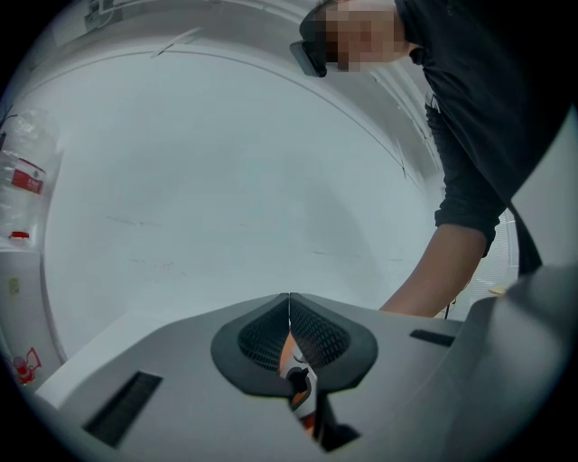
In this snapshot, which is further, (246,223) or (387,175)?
(387,175)

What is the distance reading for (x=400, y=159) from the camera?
120.6cm

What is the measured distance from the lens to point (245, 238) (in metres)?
0.44

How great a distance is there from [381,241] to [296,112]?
91.1 centimetres

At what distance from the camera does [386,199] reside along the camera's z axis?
2.846 feet

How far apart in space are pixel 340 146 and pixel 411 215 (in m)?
1.08

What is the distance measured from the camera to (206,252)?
38.1 cm

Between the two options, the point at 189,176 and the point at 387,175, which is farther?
the point at 387,175

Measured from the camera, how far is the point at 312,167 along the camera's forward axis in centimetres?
59.1

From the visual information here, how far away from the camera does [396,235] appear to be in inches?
35.21

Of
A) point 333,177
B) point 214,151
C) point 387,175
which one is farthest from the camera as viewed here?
point 387,175

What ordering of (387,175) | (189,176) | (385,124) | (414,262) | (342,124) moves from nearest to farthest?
(189,176) < (342,124) < (387,175) < (414,262) < (385,124)

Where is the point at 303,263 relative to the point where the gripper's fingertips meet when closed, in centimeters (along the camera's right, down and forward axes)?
(4.7, 7.7, 40.7)

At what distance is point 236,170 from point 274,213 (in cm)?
20.5

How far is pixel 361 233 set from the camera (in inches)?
27.12

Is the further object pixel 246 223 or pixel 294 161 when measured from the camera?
pixel 294 161

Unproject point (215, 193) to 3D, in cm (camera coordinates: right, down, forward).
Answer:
(-24.3, -12.1, 40.8)

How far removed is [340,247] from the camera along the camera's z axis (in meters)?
0.61

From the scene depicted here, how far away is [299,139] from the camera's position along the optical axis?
57.7 centimetres

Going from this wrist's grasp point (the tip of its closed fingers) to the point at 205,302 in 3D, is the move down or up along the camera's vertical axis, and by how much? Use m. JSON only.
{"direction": "down", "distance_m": 0.175}

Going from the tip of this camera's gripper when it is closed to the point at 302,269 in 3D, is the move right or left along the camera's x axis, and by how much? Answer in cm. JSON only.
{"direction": "right", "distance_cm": 4.0}

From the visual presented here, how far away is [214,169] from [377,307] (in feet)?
3.60

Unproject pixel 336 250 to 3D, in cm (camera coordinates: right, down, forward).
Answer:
(21.2, 9.1, 59.5)

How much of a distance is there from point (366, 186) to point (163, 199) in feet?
3.24

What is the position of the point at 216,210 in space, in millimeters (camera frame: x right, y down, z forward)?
(-236, -63, 405)

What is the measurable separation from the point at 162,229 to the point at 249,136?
0.46 metres

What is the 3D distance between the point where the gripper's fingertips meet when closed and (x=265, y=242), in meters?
0.37
